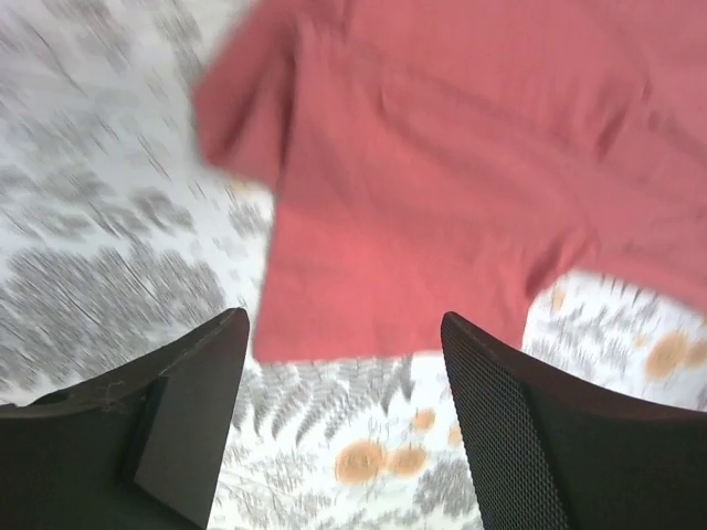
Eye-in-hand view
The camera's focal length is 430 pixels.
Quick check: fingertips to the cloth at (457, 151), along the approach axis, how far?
That'd be 5.0 inches.

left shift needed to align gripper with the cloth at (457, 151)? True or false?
false

